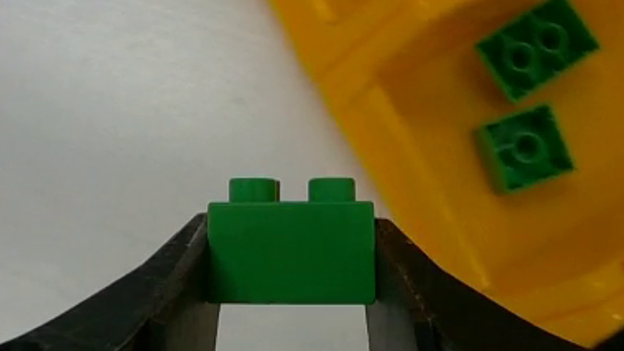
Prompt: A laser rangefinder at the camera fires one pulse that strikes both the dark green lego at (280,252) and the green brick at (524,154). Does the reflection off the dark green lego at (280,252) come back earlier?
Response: yes

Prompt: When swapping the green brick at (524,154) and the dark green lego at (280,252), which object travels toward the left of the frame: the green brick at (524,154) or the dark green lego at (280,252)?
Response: the green brick

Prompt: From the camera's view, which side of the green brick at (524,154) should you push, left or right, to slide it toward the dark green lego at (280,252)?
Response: right

